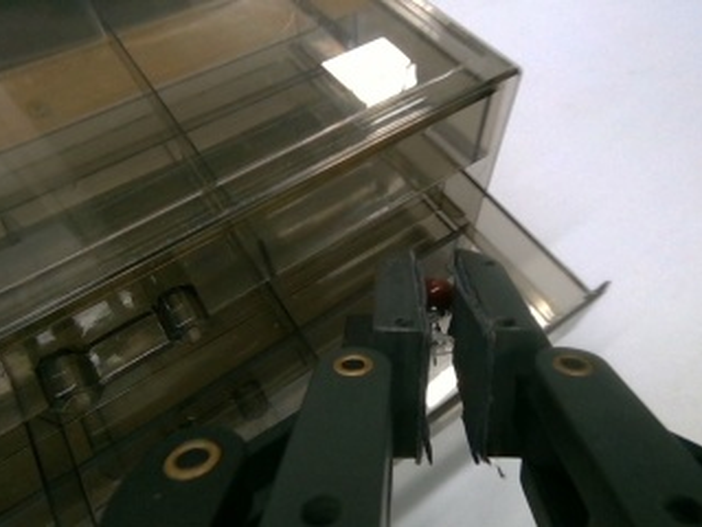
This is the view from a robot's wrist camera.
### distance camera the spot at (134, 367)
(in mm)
Close to 106 millimetres.

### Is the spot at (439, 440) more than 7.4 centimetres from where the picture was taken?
yes

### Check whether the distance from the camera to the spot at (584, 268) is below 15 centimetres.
no

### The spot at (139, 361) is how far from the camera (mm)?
It's about 106 millimetres away.

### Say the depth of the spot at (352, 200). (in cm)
The depth is 12.5 centimetres.

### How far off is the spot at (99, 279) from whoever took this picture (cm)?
9.5 centimetres from the camera.

